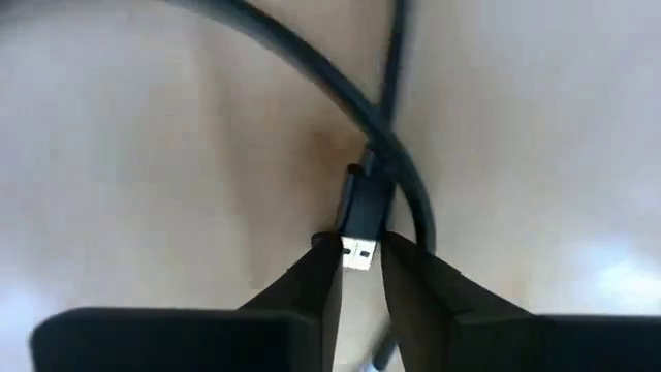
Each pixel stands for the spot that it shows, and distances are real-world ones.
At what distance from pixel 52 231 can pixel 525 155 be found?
154 millimetres

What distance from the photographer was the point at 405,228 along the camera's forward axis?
0.110 m

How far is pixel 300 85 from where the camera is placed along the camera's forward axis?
0.090m

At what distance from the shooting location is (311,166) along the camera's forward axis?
10.1 centimetres

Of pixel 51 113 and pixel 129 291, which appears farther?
pixel 129 291

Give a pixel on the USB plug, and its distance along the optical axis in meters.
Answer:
(362, 221), 0.104 meters

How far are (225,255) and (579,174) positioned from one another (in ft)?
0.384

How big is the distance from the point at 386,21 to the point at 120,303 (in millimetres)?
133

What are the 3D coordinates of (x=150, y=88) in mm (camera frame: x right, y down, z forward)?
(-51, -28, 92)

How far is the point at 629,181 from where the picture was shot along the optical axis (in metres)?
0.103

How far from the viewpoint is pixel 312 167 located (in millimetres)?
101

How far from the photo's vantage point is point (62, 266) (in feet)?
0.384

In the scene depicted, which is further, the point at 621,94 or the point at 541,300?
the point at 541,300

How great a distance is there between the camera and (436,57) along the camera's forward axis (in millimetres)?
88

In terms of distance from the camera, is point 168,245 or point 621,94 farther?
point 168,245

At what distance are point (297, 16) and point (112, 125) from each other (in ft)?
0.203

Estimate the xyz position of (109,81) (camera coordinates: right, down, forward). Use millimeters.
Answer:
(-61, -30, 91)

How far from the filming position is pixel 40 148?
99 mm
